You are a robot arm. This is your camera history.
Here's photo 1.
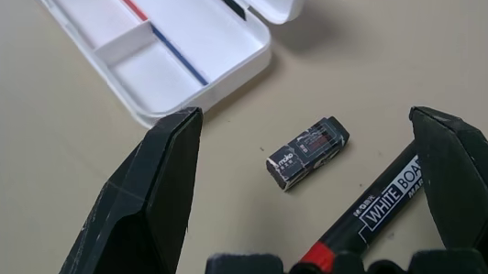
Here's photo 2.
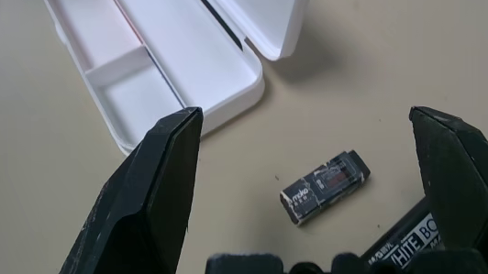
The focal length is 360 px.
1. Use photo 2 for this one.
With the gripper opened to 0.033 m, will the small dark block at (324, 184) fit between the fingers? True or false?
True.
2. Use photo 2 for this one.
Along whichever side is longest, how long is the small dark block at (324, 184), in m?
Approximately 0.043 m.
